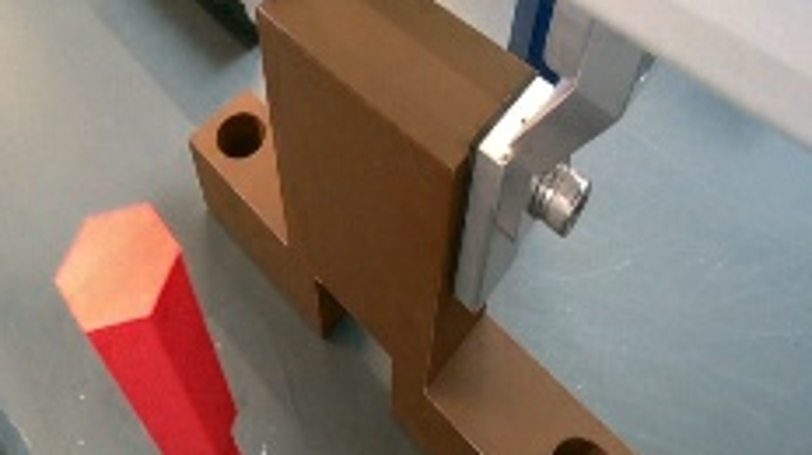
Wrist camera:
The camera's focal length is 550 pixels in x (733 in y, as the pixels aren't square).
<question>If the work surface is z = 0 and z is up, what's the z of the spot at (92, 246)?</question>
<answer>About 3.9 inches</answer>
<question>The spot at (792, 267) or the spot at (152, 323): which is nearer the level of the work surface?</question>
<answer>The spot at (792, 267)</answer>
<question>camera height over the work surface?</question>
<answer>About 7.1 inches</answer>
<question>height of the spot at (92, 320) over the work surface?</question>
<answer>About 3.9 inches</answer>
